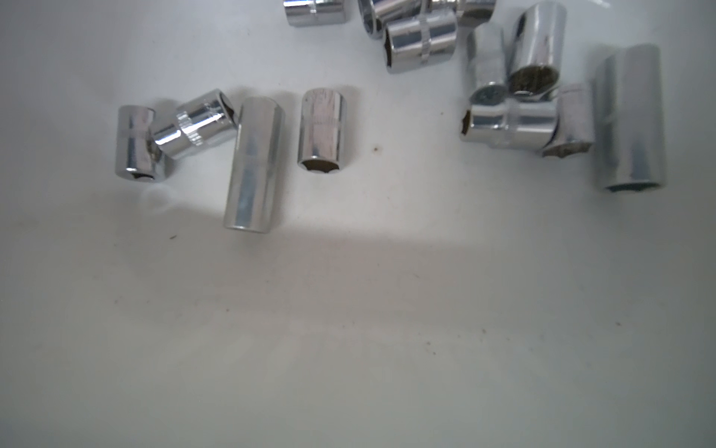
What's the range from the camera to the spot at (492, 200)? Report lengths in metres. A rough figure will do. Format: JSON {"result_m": 0.10}
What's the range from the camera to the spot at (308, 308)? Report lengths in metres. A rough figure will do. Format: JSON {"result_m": 0.10}
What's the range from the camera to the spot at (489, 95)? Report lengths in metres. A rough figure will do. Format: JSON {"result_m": 0.10}
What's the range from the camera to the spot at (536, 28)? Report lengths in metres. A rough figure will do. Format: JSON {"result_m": 0.10}
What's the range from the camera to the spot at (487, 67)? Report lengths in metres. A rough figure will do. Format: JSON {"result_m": 0.10}
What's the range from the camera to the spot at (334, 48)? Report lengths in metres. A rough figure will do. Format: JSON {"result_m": 0.11}
